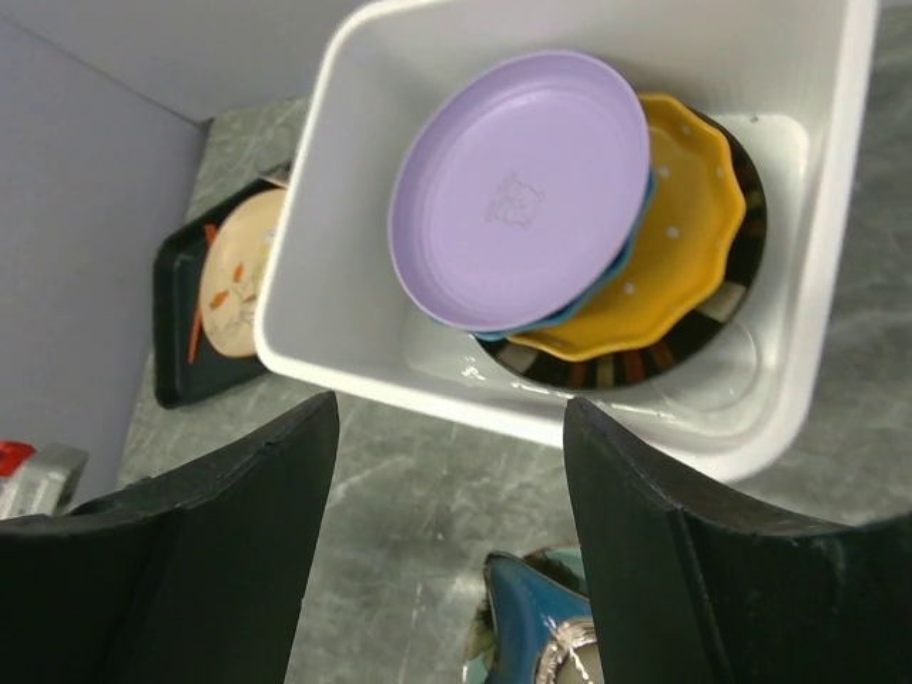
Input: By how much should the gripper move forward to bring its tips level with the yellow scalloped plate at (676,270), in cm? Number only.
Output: 18.7
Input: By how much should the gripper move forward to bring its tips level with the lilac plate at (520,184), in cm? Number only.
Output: 25.4
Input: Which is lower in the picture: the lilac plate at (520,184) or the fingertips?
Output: The fingertips.
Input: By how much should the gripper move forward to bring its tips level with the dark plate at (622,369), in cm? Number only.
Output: 13.9
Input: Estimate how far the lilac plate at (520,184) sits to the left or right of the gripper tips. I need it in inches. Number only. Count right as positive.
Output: 1.6
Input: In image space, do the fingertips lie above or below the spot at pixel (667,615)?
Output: Above.
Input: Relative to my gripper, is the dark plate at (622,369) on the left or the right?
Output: right
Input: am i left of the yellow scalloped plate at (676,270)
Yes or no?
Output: Yes.
